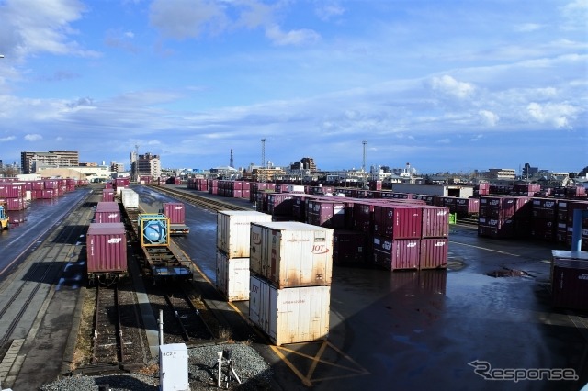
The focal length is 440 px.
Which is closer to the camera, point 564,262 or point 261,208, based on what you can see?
point 564,262

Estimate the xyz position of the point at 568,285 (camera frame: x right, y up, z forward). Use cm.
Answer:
(1338, -442, 2142)

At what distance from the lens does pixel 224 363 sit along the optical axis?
1377 centimetres

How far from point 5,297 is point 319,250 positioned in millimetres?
16905

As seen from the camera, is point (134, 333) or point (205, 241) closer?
point (134, 333)

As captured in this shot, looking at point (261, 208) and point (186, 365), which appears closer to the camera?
point (186, 365)

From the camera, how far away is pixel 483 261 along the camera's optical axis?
34.0 metres

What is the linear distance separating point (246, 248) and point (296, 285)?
6.33 m

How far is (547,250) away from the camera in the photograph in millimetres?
39219

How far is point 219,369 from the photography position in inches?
514

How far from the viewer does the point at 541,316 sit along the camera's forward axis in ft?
67.3

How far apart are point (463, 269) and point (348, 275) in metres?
8.80

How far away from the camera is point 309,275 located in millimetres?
16734

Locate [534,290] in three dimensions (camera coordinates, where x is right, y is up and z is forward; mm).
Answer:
(13766, -5449, 25156)

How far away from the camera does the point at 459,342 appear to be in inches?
669

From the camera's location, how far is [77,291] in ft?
78.1

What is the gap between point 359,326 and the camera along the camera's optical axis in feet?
61.4

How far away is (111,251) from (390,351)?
15.9 m

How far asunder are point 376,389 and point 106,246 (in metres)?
17.0

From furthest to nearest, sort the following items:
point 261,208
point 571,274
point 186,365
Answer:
point 261,208 > point 571,274 > point 186,365

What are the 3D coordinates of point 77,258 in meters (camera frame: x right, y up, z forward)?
(-16.25, -4.73, 32.97)

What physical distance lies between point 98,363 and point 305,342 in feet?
23.6

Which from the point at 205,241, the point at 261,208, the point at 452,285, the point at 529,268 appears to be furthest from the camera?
the point at 261,208
